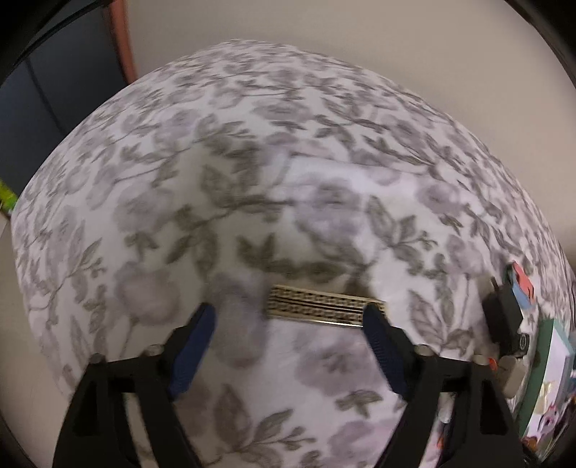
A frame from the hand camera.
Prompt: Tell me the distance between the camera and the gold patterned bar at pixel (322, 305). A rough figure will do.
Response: Roughly 148 millimeters.

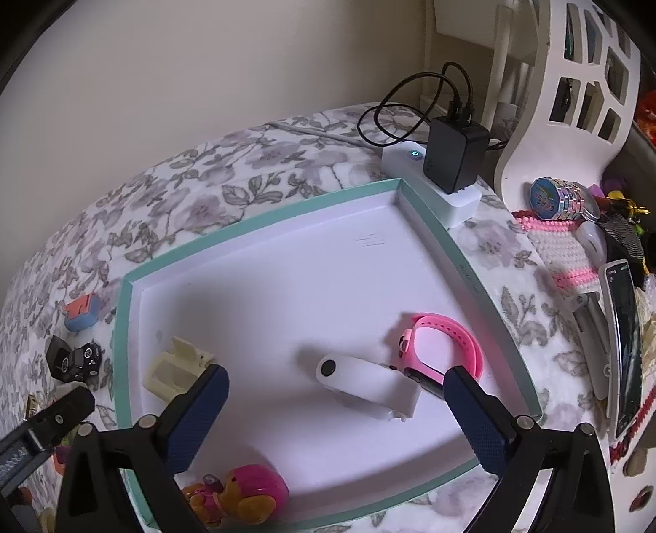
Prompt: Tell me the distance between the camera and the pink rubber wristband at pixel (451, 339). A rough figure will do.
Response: Roughly 169 millimeters.

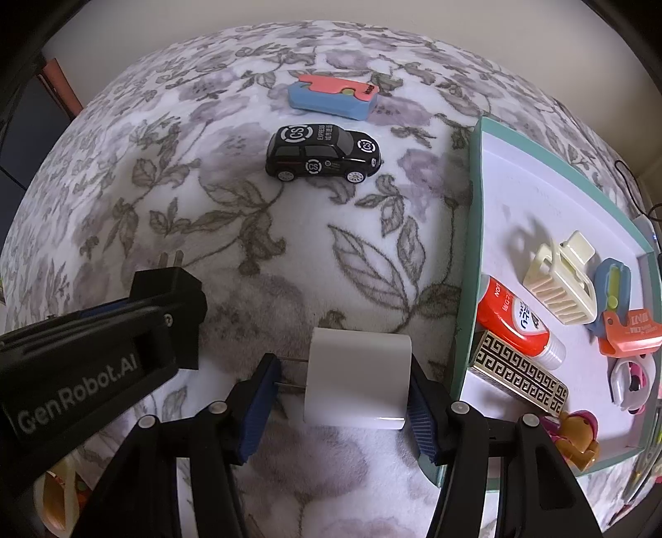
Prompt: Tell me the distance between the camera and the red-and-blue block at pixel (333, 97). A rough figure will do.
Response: Roughly 153 millimeters.

